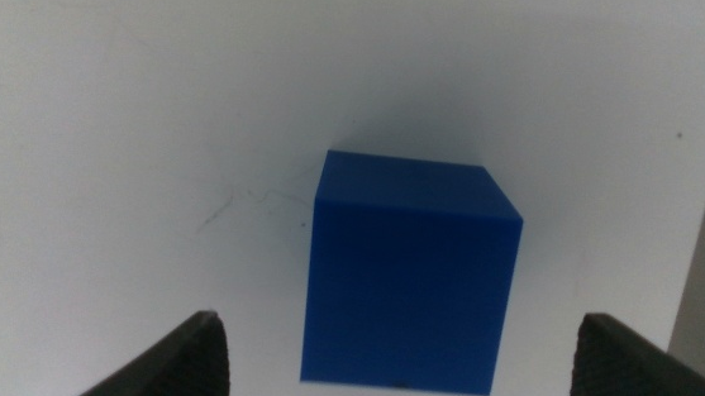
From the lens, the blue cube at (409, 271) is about 137 mm away.
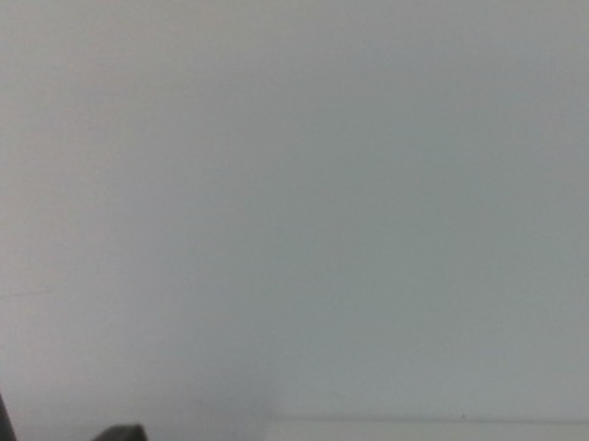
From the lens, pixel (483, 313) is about 632 mm away.
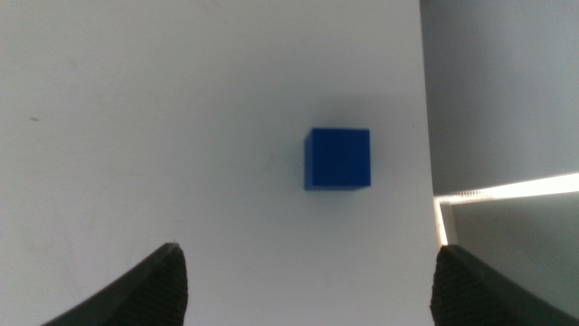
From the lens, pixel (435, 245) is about 382 mm away.
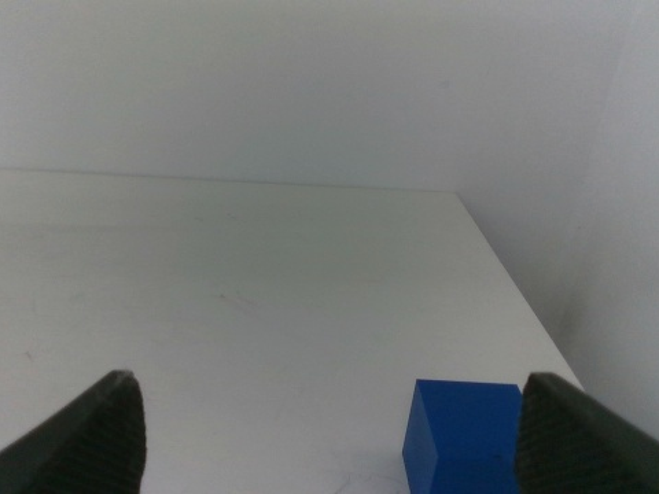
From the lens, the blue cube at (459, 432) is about 271 mm away.
